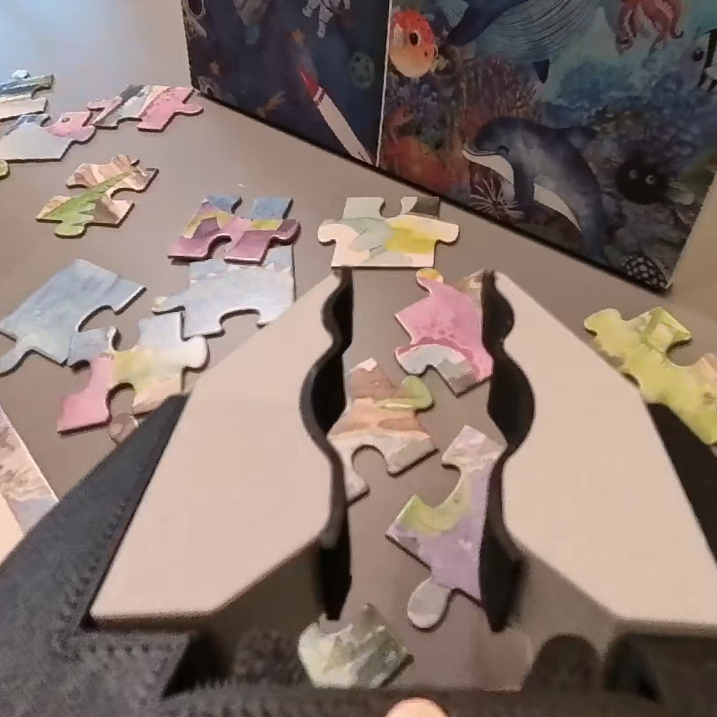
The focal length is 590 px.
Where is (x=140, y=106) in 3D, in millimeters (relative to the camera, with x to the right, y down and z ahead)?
(-128, -154, 367)

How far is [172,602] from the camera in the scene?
68 mm

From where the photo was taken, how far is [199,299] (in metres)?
0.263

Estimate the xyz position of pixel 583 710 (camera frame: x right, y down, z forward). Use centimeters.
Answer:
(2.0, 3.1, 5.1)

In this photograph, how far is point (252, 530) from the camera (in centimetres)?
7.5

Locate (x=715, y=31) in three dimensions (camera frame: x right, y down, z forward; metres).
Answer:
(0.113, -0.103, 0.170)

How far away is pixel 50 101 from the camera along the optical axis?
389 mm

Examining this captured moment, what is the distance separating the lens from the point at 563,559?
0.222 ft

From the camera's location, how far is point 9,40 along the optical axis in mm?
450

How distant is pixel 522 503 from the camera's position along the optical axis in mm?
75

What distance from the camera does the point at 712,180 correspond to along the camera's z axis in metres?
0.190

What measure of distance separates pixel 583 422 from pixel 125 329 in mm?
219

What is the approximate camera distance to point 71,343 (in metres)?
0.257
